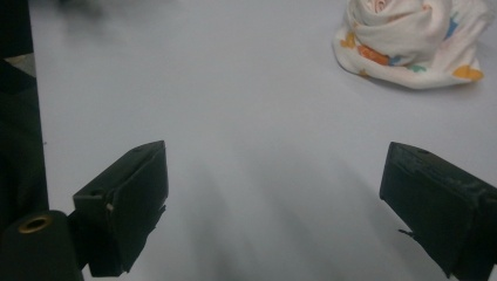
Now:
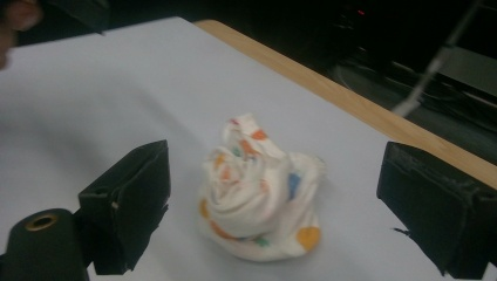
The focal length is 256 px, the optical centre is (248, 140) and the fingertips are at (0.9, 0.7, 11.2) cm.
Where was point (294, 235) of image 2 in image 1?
[452, 71]
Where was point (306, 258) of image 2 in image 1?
[465, 93]
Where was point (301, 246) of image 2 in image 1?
[461, 77]
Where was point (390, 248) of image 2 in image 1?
out of view
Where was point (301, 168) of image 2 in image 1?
[462, 9]
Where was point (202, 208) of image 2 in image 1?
[348, 41]
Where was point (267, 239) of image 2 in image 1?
[423, 65]
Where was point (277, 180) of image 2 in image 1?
[440, 4]
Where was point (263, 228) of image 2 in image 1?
[425, 45]
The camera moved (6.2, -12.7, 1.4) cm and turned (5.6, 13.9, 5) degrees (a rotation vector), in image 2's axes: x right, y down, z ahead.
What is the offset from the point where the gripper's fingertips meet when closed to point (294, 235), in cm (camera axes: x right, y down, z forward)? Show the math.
In image 1: (452, 71)
Lens distortion: small
Without the rotation = (452, 71) rotated by (-5.6, -13.9, -5) degrees = (358, 93)
Parallax in y = 93 − 235 = -142 px
Pixels from centre = 93 − 140 = -47 px
Depth = (focal length × move down − pixels from centre × move ahead) ÷ parallax = (256 × (-12.7) − (-47) × 1.4) ÷ (-142) = (-3251.2 − (-65.8)) ÷ (-142) = -3185.4 ÷ (-142) = 22.4 cm
Right of the camera = (x − centre x) × depth ÷ focal length = (294 − 248) × 22.4 ÷ 256 = 4.0 cm
Down from the camera = (y − centre y) × depth ÷ focal length = (235 − 140) × 22.4 ÷ 256 = 8.3 cm
From the fingertips = (right, down, depth) − fingertips = (4.0, 8.3, 22.4) − (0.9, 0.7, 11.2) = (3.1, 7.6, 11.2) cm
Is that point where the fingertips would close? no
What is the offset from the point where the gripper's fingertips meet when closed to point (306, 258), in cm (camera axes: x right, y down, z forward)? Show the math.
In image 1: (465, 93)
Lens distortion: small
Without the rotation = (465, 93) rotated by (-5.6, -13.9, -5) degrees = (370, 110)
Parallax in y = 110 − 258 = -148 px
Pixels from centre = 110 − 140 = -30 px
Depth = (focal length × move down − pixels from centre × move ahead) ÷ parallax = (256 × (-12.7) − (-30) × 1.4) ÷ (-148) = (-3251.2 − (-42)) ÷ (-148) = -3209.2 ÷ (-148) = 21.7 cm
Right of the camera = (x − centre x) × depth ÷ focal length = (306 − 248) × 21.7 ÷ 256 = 4.9 cm
Down from the camera = (y − centre y) × depth ÷ focal length = (258 − 140) × 21.7 ÷ 256 = 10.0 cm
From the fingertips = (right, down, depth) − fingertips = (4.9, 10.0, 21.7) − (0.9, 0.7, 11.2) = (4.0, 9.3, 10.5) cm
Is that point where the fingertips would close? no
